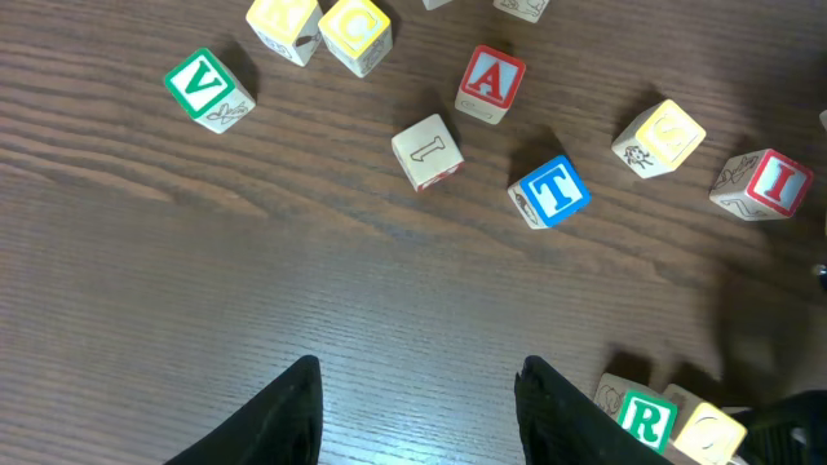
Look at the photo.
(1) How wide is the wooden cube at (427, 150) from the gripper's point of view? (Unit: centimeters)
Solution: Just about 3.1 centimeters.
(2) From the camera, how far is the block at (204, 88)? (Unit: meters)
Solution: The block at (204, 88) sits about 0.226 meters away.
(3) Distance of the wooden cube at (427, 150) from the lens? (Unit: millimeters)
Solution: Estimated at 227 millimeters.
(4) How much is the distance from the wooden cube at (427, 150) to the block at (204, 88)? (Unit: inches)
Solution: I'd say 4.9 inches.
